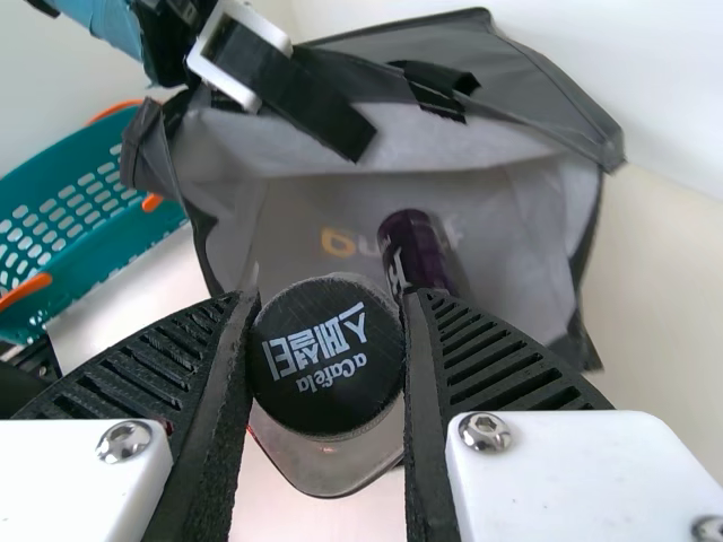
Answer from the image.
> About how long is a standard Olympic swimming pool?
An Olympic swimming pool is 50 metres long.
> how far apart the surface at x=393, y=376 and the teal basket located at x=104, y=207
Approx. 29.8 inches.
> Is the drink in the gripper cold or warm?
I can't tell its temperature from a photo.
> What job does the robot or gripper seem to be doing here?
Moving a drink with a grey fabric bag
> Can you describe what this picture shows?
A gripper with black ribbed fingers holds a container with a black lid in front of an open grey bag with a dark purple item in it, with a teal basket off to the left.
